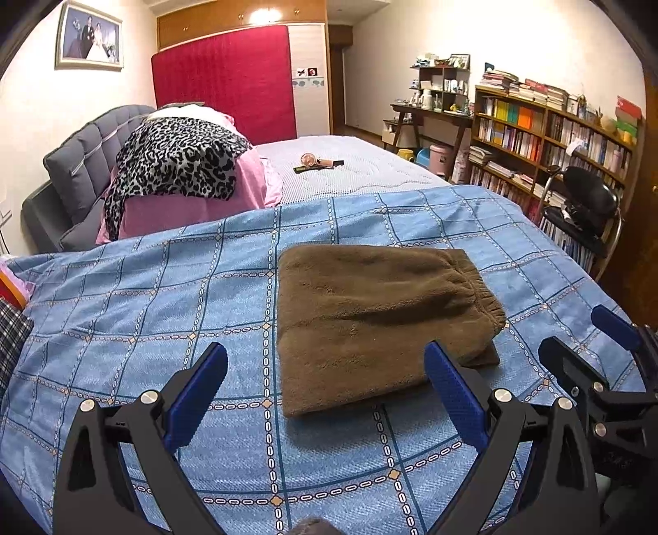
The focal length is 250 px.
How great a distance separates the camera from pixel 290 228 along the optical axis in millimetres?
559

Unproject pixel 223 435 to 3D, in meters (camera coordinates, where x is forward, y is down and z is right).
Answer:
(0.244, 0.198, -0.125)

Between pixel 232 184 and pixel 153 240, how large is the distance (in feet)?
1.433

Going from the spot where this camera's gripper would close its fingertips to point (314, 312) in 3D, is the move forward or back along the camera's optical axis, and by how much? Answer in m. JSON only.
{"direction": "forward", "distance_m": 0.172}

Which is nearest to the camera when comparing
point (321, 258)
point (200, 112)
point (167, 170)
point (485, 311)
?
point (485, 311)

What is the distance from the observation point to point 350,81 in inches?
170.28

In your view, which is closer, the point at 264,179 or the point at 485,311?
the point at 485,311

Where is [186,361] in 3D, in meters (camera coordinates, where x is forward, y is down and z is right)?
(0.323, 0.134, -0.210)

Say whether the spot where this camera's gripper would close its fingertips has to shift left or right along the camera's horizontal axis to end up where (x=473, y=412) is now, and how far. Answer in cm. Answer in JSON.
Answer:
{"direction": "right", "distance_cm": 5.0}

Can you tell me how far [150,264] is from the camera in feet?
1.569

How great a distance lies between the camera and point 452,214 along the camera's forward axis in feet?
1.924

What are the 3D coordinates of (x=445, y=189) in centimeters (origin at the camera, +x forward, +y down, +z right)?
(68.7, -25.4, 36.8)

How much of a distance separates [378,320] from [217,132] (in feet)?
3.711

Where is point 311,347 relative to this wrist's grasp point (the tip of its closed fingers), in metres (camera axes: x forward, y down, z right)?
(0.142, 0.048, -0.015)

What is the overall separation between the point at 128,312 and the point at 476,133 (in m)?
2.825

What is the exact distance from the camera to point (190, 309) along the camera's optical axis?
0.404 meters

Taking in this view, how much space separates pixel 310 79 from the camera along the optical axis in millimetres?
2870

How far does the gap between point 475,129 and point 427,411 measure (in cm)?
263.2

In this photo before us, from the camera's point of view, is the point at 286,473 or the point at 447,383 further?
the point at 286,473

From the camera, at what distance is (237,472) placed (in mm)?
207

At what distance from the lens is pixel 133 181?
2.425 feet

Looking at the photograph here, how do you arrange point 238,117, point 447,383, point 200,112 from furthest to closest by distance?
point 238,117 → point 200,112 → point 447,383

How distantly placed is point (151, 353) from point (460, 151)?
2.818 meters

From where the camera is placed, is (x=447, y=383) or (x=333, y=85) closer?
(x=447, y=383)

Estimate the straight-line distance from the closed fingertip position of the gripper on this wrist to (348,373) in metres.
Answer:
0.143

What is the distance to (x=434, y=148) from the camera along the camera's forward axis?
2.444 metres

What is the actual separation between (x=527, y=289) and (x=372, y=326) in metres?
0.375
